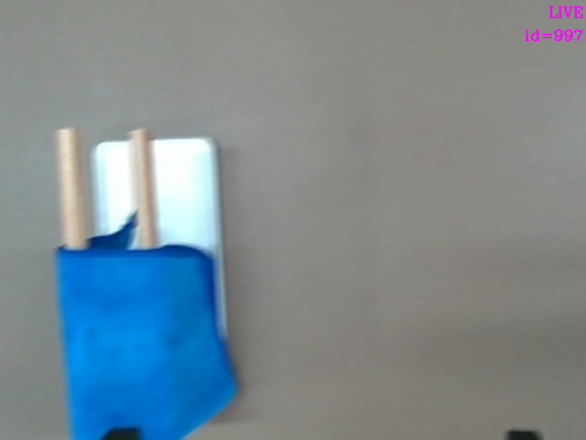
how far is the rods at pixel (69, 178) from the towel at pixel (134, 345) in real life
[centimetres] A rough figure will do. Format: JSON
{"value_cm": 13}
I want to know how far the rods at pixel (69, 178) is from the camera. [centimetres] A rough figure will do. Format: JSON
{"value_cm": 44}
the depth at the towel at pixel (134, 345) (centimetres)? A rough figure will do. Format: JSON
{"value_cm": 47}
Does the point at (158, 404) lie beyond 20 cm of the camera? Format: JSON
{"value": true}
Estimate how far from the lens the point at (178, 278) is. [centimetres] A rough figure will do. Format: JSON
{"value_cm": 49}
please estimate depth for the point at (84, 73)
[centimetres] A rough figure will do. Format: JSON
{"value_cm": 58}
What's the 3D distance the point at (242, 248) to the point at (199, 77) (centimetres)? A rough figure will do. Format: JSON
{"value_cm": 16}
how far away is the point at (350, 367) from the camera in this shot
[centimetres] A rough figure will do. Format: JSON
{"value_cm": 56}
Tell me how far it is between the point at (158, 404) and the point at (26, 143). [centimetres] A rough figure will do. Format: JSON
{"value_cm": 27}
